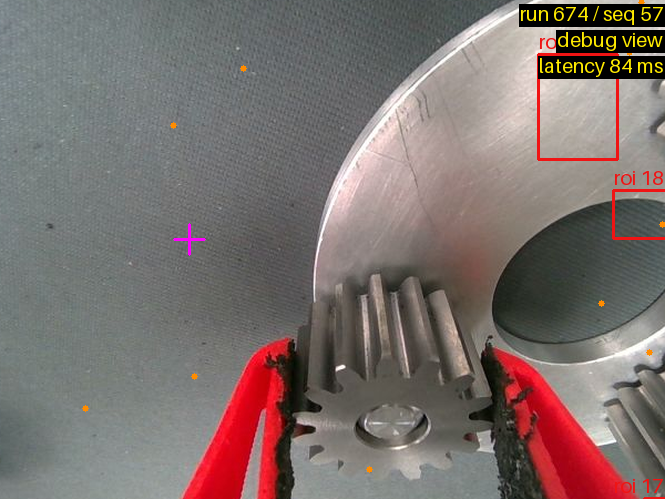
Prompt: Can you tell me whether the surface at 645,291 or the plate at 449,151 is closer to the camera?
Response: the plate at 449,151

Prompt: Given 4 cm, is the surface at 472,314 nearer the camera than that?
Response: nope

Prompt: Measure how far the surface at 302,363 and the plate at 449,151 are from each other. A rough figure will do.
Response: 5 cm

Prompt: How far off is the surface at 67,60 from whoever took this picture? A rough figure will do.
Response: 8 cm

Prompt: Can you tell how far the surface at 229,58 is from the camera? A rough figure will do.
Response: 8 cm

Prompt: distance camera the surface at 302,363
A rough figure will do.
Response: 9 cm

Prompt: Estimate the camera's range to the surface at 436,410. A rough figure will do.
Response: 9 cm

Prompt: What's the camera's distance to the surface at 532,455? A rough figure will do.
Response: 7 cm

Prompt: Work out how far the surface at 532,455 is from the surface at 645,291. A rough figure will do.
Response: 7 cm

